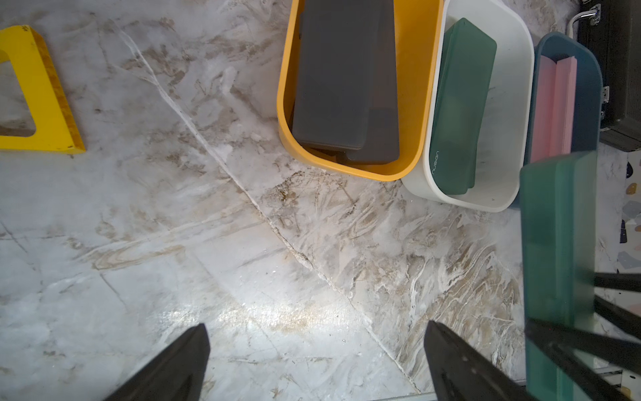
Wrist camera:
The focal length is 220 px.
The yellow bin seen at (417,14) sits 351 millimetres from the gripper's fingertips.
